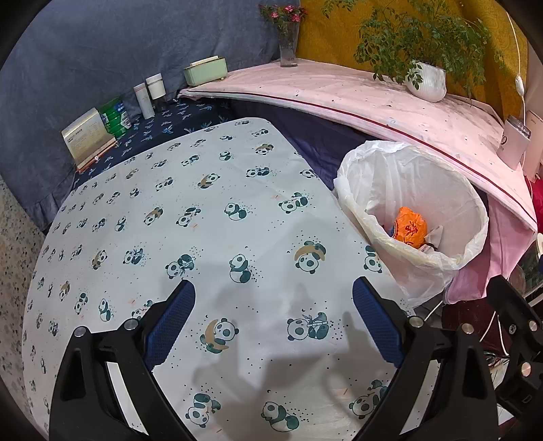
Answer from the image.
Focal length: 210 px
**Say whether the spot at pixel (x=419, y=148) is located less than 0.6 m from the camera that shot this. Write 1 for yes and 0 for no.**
1

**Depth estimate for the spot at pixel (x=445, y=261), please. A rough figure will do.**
~15 cm

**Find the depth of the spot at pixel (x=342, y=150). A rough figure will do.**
~62 cm

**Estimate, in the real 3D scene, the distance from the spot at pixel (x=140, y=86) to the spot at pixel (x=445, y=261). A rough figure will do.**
~118 cm

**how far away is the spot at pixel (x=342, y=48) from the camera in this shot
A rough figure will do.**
~78 cm

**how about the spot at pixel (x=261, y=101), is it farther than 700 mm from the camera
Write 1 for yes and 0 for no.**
0

